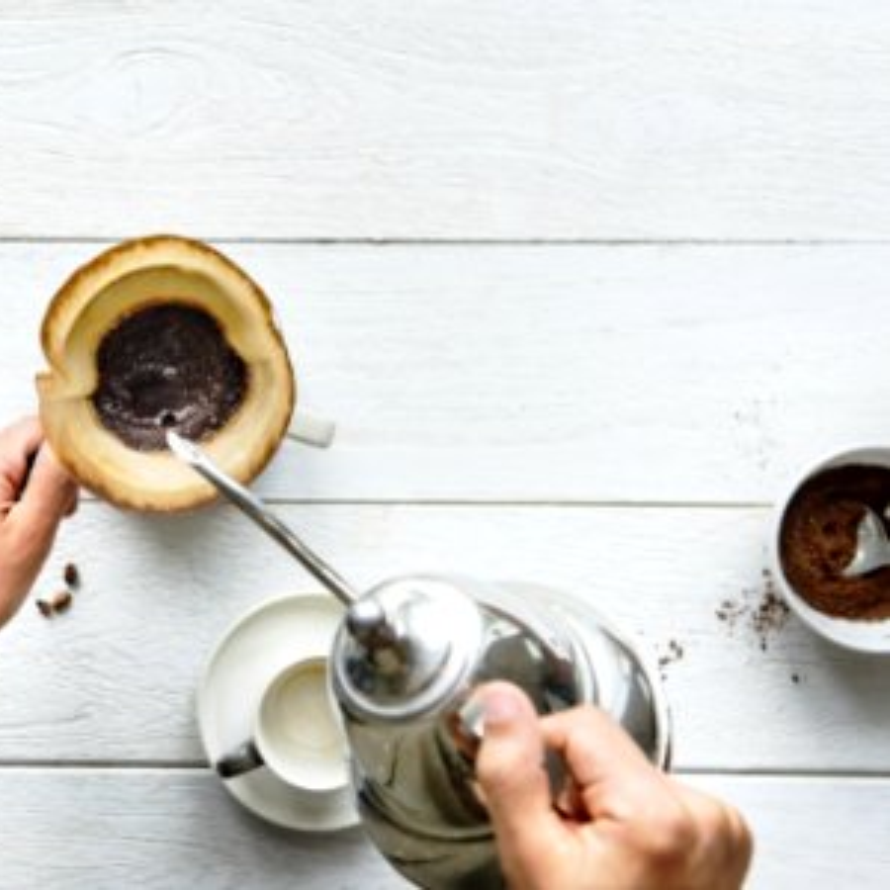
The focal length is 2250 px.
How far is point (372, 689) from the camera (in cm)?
96.2
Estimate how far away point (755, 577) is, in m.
1.276
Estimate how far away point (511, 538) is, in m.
1.278
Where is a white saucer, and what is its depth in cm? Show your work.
Location: (244, 689)
Edges: (262, 603), (277, 823)
Size in pixels = √((277 − 262)² + (823 − 603)²) = 221 px
Physical size ≈ 12.3 cm
Distance = focal length × physical size / size in pixels = 2250 × 12.3 / 221 = 125.2 cm
